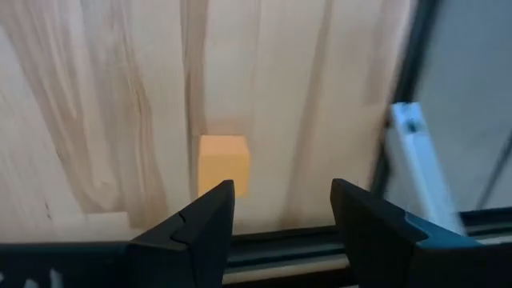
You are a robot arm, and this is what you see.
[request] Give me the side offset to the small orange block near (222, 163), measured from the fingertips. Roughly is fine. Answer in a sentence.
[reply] I'd say 0.03 m to the left.
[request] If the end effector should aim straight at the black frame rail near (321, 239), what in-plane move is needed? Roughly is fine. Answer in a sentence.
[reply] Adjust 0.04 m to the right and 0.09 m down.
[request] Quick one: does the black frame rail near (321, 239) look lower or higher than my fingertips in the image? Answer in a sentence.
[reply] In the image, the black frame rail near (321, 239) appears lower than the fingertips.
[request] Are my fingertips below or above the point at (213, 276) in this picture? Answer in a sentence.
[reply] In the picture, the fingertips are above the point at (213, 276).
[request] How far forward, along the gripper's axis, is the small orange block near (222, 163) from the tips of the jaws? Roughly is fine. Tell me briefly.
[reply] Approx. 0.04 m.
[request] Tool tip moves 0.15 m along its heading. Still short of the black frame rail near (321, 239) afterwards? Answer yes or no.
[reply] no
